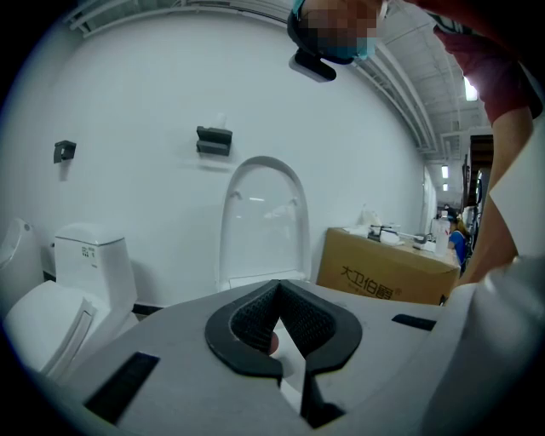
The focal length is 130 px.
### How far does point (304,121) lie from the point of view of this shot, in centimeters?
Around 73.4 centimeters

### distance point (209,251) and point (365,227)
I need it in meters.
Around 1.030 meters

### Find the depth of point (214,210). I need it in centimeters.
Around 61.5 centimeters

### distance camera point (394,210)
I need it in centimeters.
Around 135.7 centimeters

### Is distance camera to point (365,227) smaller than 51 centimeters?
No

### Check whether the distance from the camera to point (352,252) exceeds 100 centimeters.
No

